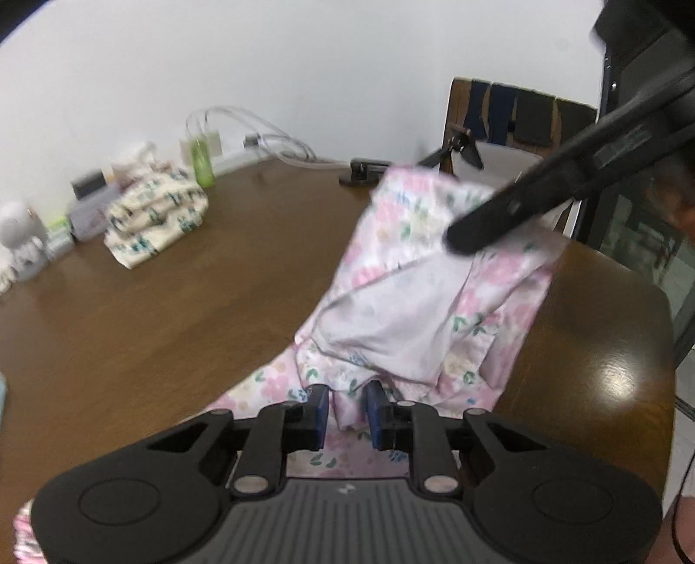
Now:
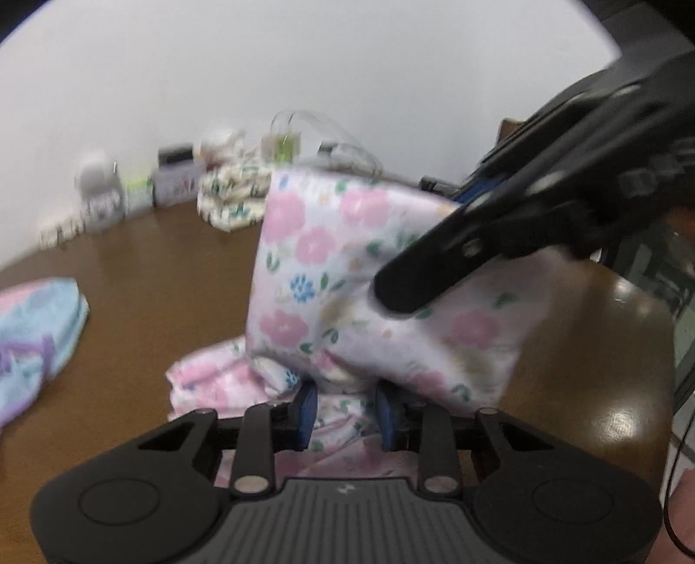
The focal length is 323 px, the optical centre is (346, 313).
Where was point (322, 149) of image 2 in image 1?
[247, 143]
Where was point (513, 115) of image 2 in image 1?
[465, 73]
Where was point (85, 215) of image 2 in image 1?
[14, 265]
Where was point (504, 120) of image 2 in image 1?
[454, 80]
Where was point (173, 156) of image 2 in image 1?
[87, 184]
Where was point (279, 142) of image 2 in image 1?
[191, 148]
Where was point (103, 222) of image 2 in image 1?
[31, 268]
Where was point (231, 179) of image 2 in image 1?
[126, 209]
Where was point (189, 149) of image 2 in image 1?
[100, 174]
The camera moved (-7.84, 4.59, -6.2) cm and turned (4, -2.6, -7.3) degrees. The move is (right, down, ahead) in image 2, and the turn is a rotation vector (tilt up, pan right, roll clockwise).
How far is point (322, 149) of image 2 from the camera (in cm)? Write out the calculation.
Match in image 1: (247, 143)
Lens distortion: too large to triangulate
Depth ~ 66.1 cm
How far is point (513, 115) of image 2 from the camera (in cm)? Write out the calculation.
Match in image 1: (465, 73)
Lens distortion: too large to triangulate
Depth ~ 89.5 cm
